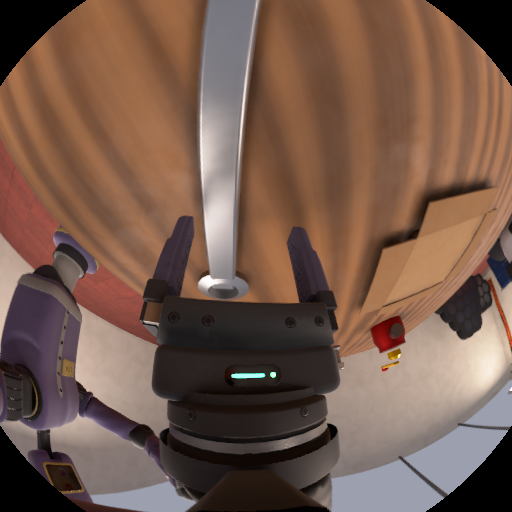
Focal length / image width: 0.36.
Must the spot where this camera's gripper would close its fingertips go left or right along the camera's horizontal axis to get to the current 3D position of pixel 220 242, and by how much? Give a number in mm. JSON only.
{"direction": "left", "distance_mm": 20}

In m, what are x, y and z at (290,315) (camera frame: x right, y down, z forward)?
(0.014, 0.024, 0.070)

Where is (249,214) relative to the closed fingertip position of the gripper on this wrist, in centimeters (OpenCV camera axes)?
(0.4, -1.4, 1.4)

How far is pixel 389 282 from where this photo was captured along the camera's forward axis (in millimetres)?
216

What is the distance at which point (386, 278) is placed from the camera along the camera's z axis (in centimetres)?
20.6

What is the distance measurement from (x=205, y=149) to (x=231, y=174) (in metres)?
0.02

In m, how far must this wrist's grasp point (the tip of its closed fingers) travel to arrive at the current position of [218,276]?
0.08

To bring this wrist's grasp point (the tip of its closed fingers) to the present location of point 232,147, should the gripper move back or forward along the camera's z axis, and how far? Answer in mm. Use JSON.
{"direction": "back", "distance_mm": 36}

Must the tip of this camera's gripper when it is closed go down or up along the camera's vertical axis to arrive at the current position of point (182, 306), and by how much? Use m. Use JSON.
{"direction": "down", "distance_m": 0.038}

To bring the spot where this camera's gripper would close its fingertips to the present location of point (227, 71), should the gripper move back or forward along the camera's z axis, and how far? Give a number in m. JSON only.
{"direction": "back", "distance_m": 0.070}

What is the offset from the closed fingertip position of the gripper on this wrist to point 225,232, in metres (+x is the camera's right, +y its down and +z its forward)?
(-0.015, 0.000, 0.014)

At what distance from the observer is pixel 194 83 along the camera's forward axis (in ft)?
0.22

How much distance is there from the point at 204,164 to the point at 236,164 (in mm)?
20

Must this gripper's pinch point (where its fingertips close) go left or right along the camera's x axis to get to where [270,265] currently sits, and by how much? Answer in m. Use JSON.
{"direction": "right", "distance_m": 0.024}

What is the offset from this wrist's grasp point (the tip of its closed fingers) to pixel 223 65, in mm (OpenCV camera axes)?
(-7, -76, -73)

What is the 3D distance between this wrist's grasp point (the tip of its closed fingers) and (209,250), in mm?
44

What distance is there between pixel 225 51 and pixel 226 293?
0.23 meters

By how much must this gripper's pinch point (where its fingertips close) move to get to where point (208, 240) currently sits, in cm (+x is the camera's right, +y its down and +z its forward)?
(-3.0, 0.6, 1.9)

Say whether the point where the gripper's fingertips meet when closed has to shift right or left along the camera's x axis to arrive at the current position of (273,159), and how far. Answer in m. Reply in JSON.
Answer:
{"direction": "right", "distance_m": 0.021}

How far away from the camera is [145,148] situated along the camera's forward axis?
9.3 centimetres
